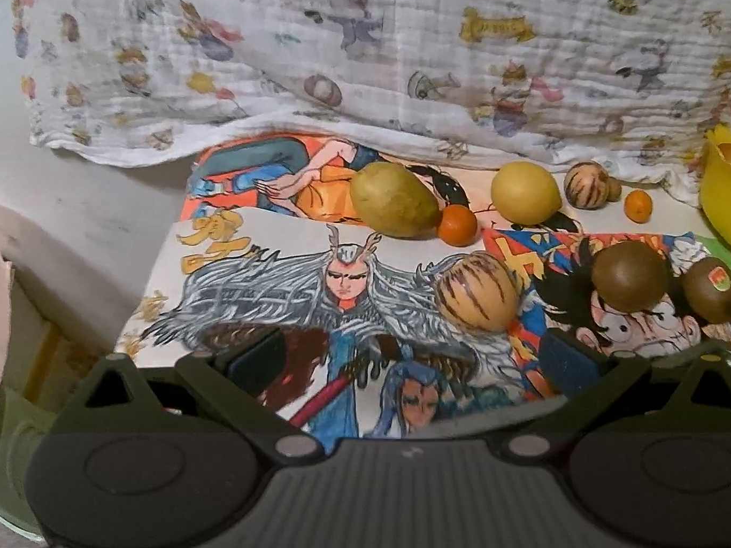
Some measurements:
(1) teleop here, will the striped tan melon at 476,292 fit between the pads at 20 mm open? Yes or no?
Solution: no
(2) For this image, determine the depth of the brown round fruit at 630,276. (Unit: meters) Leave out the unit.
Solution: 0.266
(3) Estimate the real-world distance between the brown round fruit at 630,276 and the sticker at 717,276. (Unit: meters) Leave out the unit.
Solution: 0.099
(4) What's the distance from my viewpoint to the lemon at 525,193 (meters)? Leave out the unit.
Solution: 0.327
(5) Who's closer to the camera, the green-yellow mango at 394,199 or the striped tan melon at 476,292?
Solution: striped tan melon
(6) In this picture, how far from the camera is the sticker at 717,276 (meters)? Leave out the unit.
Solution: 0.266
